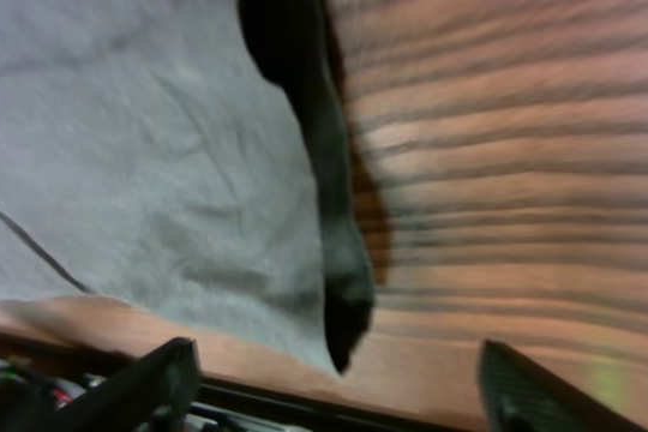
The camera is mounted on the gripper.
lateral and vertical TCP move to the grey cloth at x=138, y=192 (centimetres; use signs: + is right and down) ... (-7.3, -2.0)
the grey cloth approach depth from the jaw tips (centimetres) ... 6.0
